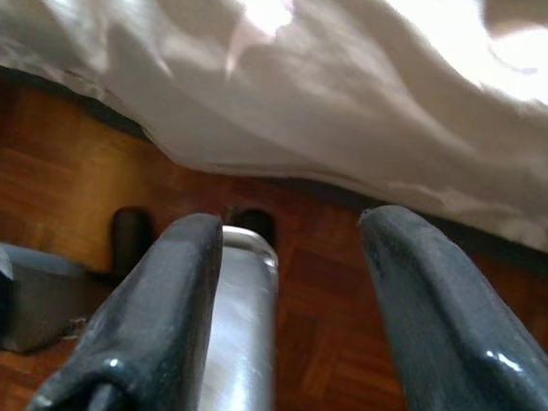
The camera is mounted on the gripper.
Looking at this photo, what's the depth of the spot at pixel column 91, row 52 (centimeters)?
23.5
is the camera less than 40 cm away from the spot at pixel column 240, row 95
Yes.
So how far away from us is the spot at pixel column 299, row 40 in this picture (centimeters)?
20.8
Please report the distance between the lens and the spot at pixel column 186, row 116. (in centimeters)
27.5
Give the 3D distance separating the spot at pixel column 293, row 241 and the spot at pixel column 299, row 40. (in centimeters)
48.2
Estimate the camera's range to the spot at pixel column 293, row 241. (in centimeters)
66.4
